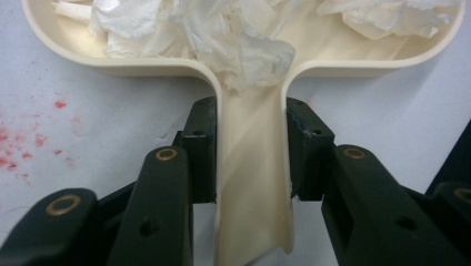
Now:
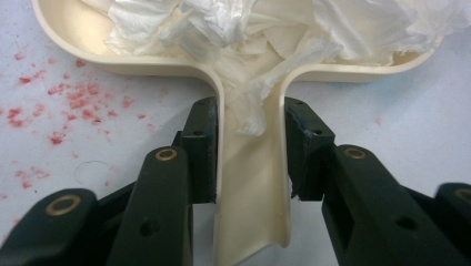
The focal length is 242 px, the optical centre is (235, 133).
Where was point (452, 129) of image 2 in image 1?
[391, 96]
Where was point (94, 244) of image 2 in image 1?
on the gripper
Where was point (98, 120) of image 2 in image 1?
[14, 164]
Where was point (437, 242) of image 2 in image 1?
on the gripper
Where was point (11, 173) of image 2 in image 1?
out of view
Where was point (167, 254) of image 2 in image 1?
on the gripper
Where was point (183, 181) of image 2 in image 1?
on the gripper
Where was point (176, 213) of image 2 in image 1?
on the gripper
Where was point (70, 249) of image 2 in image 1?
on the gripper
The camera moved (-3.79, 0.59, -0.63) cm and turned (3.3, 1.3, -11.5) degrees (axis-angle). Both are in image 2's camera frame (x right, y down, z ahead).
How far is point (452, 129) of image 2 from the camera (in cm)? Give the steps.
In image 1: (391, 96)
Lens distortion: small
Corrected for the turn = (391, 96) rotated by (-3.3, -1.3, 11.5) degrees = (386, 141)
Parallax in x = 386 - 452 = -66 px
Pixels from centre = 386 - 235 = 151 px
Depth = (focal length * move right - pixels from centre * move ahead) / parallax = (242 * (-3.79) - 151 * (-0.63)) / (-66) = (-917.18 - (-95.13)) / (-66) = -822.05 / (-66) = 12.5 cm
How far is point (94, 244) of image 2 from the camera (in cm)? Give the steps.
In image 1: it moves with the camera, so can't triangulate
Depth: about 5.3 cm
